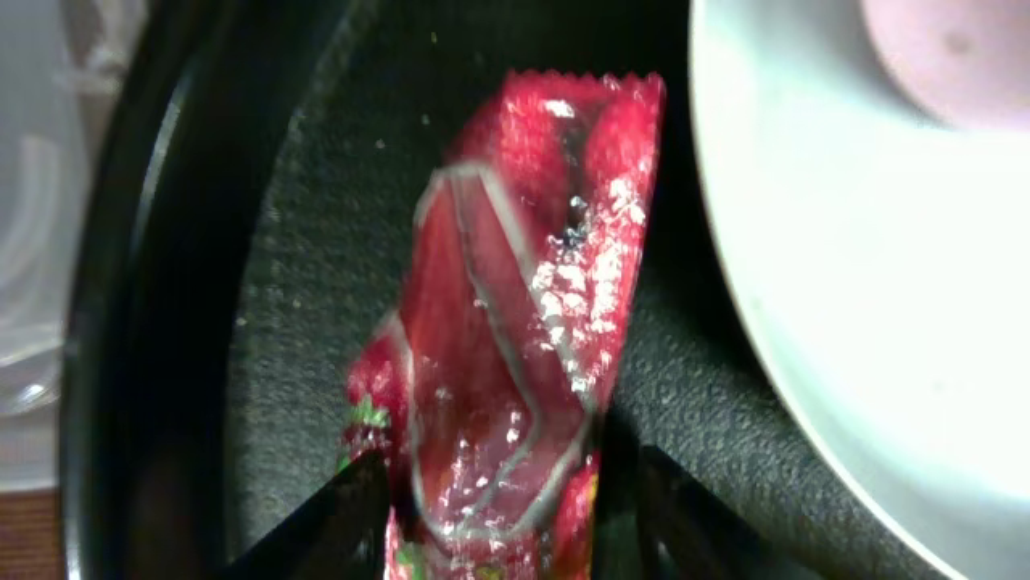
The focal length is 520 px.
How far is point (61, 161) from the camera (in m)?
0.097
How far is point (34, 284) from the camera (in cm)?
10.0
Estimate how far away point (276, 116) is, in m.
0.092
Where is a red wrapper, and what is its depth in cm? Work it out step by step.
Location: (480, 381)
Edges: (399, 307), (621, 344)
Apparent size = sqrt((621 - 399)^2 + (344 - 307)^2) = 225 px
Actual size ≈ 3.4 cm
Distance = focal length * actual size / apparent size = 520 * 3.4 / 225 = 7.9 cm
